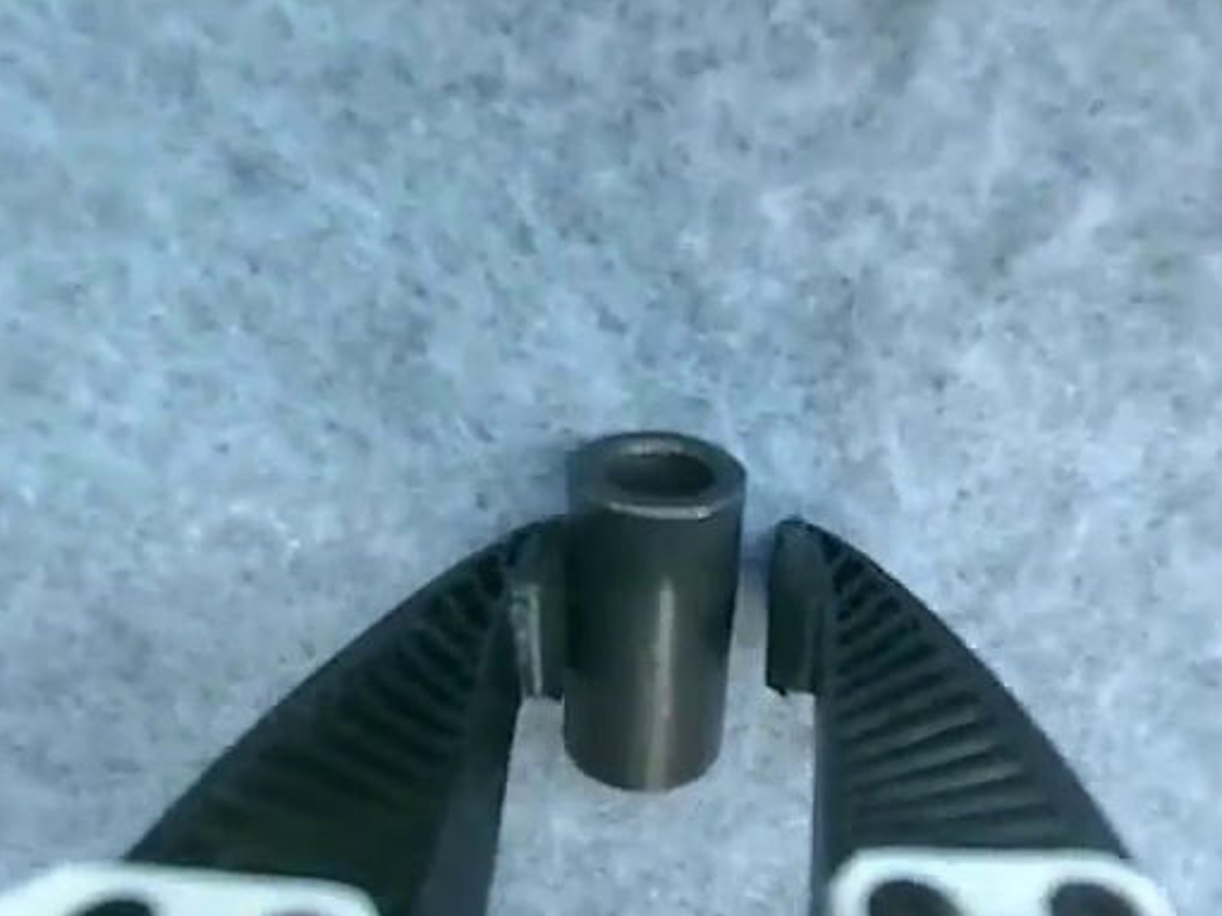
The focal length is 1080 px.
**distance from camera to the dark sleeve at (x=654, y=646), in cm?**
Approximately 10.8 cm.

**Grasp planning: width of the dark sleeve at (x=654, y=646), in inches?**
roughly 0.9 in

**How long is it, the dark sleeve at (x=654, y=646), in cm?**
Looks like 3.7 cm.

